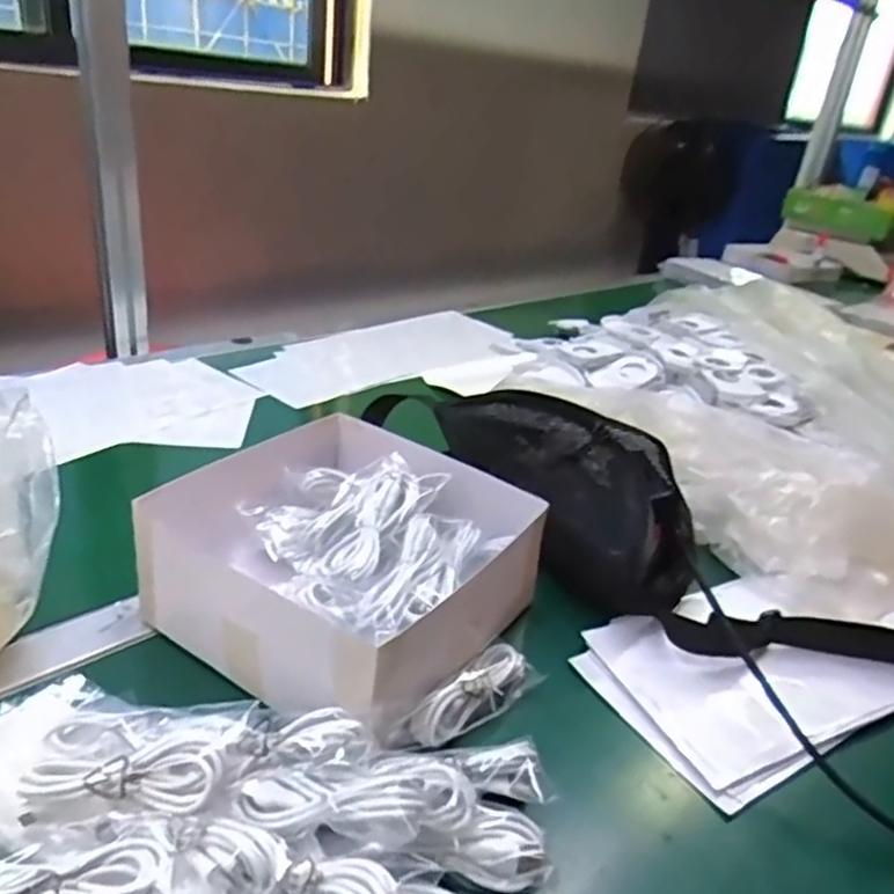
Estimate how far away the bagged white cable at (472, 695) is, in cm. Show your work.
Edges: (393, 748), (518, 651)
Physical size ≈ 9.9 cm
Size in pixels = √((518 − 393)² + (748 − 651)²) = 158 px
Focal length ≈ 740 px
Distance = focal length × physical size / size in pixels = 740 × 9.9 / 158 = 46.4 cm
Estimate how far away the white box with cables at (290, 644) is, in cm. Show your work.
Edges: (135, 566), (537, 566)
Physical size ≈ 28.4 cm
Size in pixels = 537 − 135 = 402 px
Distance = focal length × physical size / size in pixels = 740 × 28.4 / 402 = 52.3 cm
